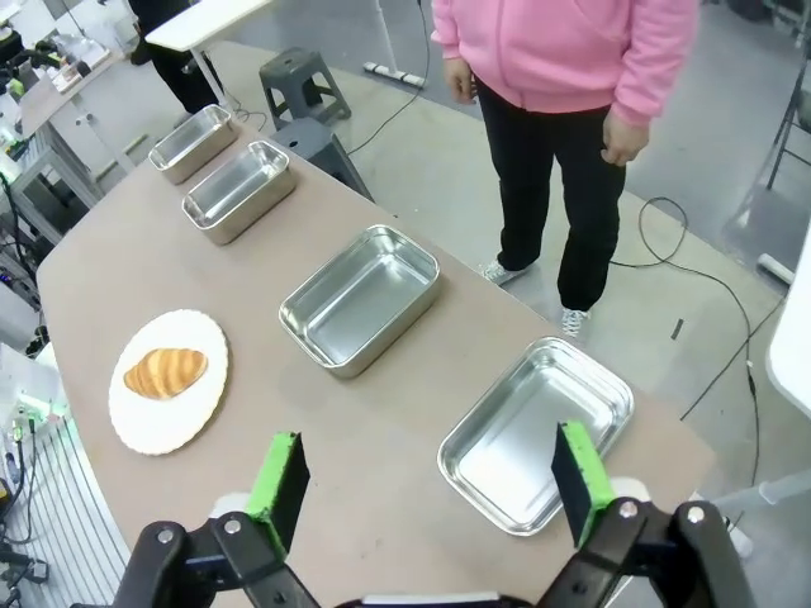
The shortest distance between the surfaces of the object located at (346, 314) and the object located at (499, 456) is 12.5 cm.
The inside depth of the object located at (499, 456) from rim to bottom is 5.2 cm.
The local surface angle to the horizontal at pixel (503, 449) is 2°.
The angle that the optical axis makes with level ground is 57°.
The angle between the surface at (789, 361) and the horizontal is 3°.
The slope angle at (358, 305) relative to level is 1°.
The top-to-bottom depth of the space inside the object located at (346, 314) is 5.3 cm.
